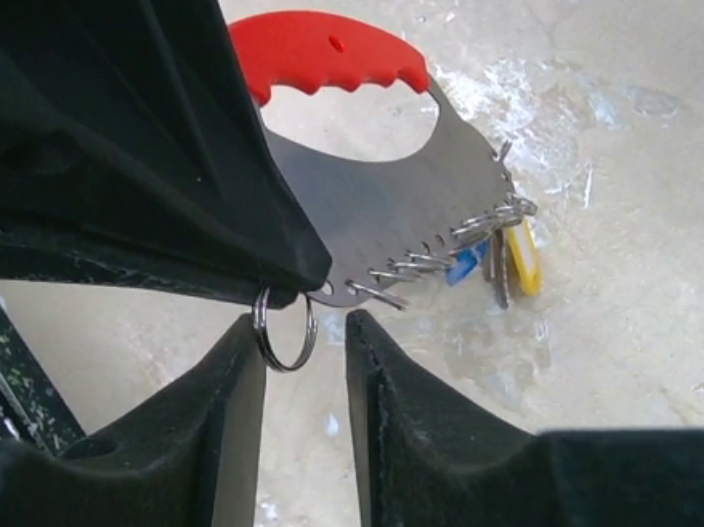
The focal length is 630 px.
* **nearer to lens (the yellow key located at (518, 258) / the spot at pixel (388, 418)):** The spot at pixel (388, 418).
